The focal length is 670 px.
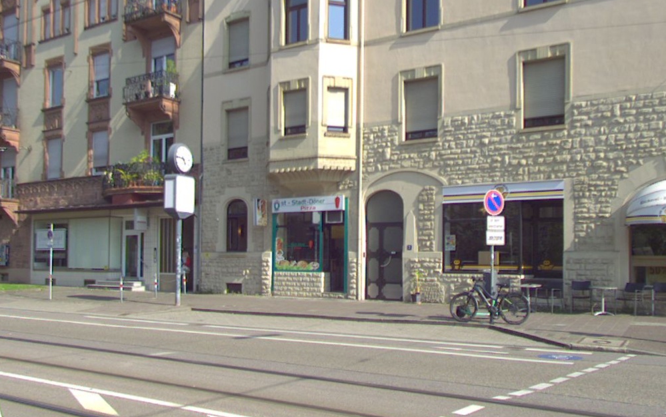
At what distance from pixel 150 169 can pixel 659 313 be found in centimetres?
1918

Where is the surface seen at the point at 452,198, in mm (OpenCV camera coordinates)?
(3649, -290, 20816)

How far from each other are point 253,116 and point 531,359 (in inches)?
648

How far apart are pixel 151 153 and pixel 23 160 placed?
9.09m

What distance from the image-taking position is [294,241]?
26280 mm

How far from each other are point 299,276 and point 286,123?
17.1 ft

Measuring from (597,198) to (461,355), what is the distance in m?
9.08

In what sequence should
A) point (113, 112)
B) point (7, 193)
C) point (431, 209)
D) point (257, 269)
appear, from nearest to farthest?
point (431, 209)
point (257, 269)
point (113, 112)
point (7, 193)

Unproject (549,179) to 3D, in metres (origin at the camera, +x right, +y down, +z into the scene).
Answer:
(6.08, -0.77, 19.38)

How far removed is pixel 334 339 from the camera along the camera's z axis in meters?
14.1

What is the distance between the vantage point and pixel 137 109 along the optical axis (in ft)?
90.8

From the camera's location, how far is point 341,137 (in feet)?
74.0

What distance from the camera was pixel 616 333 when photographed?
566 inches

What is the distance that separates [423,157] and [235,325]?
27.2 feet

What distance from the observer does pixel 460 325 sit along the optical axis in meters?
16.3

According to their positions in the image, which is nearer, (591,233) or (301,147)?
(591,233)

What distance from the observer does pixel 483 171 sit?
67.1 feet

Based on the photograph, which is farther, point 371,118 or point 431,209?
point 371,118

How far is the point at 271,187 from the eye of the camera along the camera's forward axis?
24.4 m

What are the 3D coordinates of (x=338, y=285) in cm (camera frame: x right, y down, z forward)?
(19, 298, 2620)

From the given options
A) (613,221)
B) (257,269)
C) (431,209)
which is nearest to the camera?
(613,221)

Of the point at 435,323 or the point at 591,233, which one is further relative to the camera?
the point at 591,233

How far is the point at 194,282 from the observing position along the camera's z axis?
86.1ft
